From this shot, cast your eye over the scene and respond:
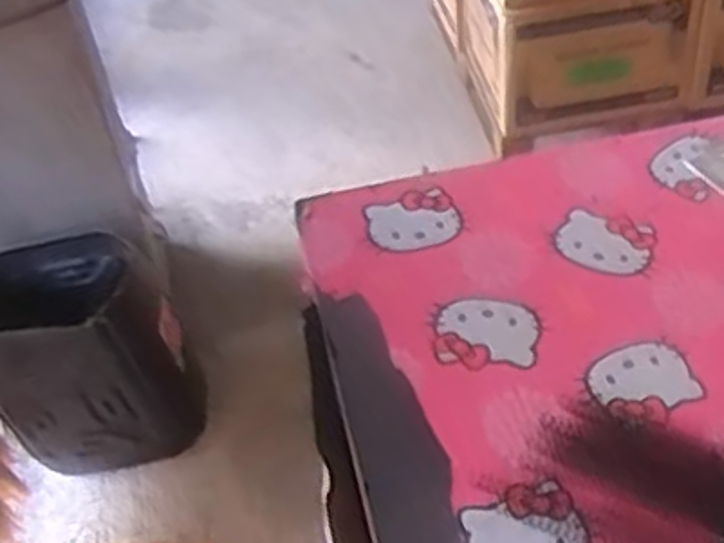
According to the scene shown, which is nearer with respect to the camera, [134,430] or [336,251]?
[336,251]

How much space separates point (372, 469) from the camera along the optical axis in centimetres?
71.4

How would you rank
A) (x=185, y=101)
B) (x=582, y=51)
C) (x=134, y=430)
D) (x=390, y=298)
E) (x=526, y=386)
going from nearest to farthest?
1. (x=526, y=386)
2. (x=390, y=298)
3. (x=134, y=430)
4. (x=582, y=51)
5. (x=185, y=101)

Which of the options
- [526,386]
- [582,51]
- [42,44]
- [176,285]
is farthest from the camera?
[582,51]

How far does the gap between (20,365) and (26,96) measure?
399mm

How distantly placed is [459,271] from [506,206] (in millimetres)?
88

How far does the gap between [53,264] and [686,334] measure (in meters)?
1.27

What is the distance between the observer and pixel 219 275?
1967 millimetres

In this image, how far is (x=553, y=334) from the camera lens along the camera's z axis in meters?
0.78

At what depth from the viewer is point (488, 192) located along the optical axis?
2.973 ft

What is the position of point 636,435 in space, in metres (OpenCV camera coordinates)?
(0.193, 0.116, 0.702)

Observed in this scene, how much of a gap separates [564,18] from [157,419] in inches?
44.31

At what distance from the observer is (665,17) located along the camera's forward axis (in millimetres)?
2161

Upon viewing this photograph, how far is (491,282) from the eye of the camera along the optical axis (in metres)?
0.83

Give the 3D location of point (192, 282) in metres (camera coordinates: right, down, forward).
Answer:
(-0.311, 0.022, 1.975)

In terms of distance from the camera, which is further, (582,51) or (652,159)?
(582,51)

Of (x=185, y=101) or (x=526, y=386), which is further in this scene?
(x=185, y=101)

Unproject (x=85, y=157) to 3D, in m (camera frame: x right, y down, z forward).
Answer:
(-0.427, -0.176, 1.696)

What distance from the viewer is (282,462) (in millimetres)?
2046

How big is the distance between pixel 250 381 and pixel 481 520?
1377 millimetres

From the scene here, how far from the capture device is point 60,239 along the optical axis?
5.808 ft

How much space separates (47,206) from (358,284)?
3.389 ft

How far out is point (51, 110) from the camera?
5.337ft
